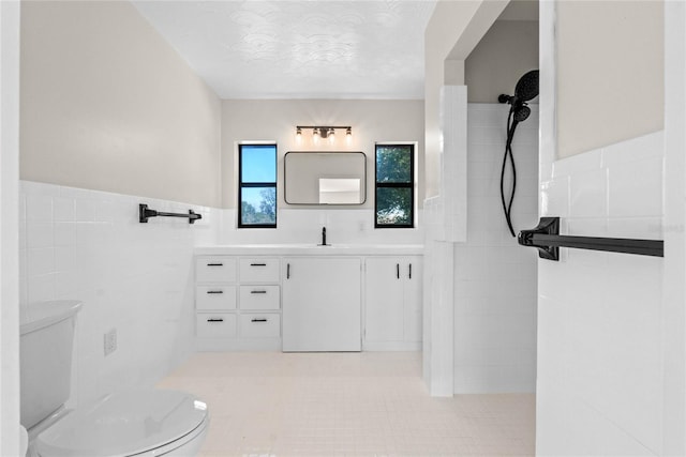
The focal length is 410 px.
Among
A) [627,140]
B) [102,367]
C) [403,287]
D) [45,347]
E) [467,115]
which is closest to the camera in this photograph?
[627,140]

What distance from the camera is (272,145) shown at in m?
4.16

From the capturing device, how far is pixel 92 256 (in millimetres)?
2037

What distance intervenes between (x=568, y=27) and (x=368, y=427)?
1.94m

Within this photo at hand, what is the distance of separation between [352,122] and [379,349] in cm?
219

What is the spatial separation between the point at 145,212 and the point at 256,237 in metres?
1.69

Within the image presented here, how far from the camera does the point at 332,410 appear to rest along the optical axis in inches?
91.1

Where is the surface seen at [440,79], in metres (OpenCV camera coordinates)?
(0.58, -0.90, 2.48)

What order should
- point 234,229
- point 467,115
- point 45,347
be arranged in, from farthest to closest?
point 234,229, point 467,115, point 45,347

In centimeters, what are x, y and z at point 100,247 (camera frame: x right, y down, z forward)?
(-124, 10, 210)

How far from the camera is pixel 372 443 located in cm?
196

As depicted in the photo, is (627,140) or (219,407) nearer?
(627,140)

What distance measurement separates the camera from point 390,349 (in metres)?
3.36

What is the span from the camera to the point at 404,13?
2.57 m

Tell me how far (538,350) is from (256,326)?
2715mm

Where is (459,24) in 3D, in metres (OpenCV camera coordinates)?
(0.58, -1.03, 2.07)

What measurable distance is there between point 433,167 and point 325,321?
1554 millimetres

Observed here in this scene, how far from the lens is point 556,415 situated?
91cm

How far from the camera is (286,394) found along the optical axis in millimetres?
2535

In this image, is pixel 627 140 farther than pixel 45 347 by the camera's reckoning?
No

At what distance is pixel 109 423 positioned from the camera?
125 cm

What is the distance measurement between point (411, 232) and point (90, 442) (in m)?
3.34
